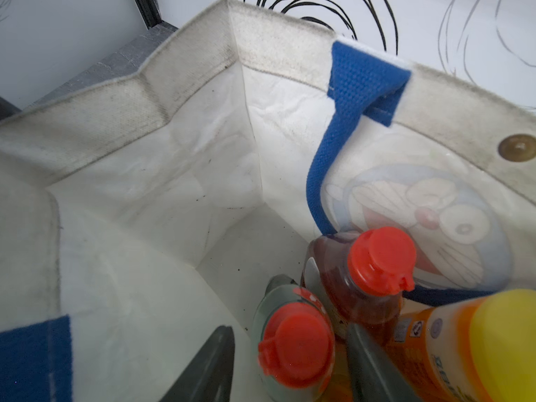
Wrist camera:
Prompt: How much further along its pointing direction must the tool tip go to reach the level of the red-capped bottle at (358, 268) (metres)?
Response: 0.026

Prompt: Give the horizontal offset in the image from the fingertips to the yellow bottle at (507, 352). Report lengths in metres. Count right as positive.
Response: 0.086

Prompt: Does the red-capped bottle at (358, 268) lie on the left-hand or right-hand side of the gripper?
Response: right

